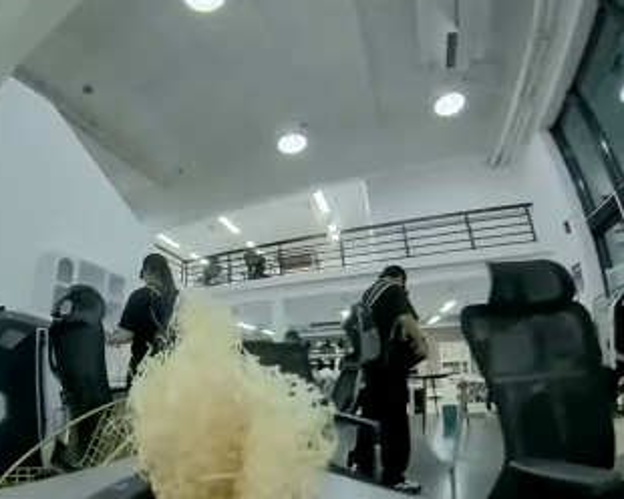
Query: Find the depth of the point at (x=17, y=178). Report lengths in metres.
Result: about 1.8 meters
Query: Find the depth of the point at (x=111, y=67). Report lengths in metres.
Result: about 4.0 meters
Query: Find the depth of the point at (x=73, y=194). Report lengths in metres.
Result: about 2.5 meters
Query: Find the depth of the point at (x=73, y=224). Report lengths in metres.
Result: about 2.4 meters
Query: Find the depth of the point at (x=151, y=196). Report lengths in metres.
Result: about 6.9 meters
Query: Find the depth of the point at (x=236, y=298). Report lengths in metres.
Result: about 5.9 meters
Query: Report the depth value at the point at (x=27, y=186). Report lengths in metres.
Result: about 1.9 meters
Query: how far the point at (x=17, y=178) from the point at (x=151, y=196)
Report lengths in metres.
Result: about 5.4 meters
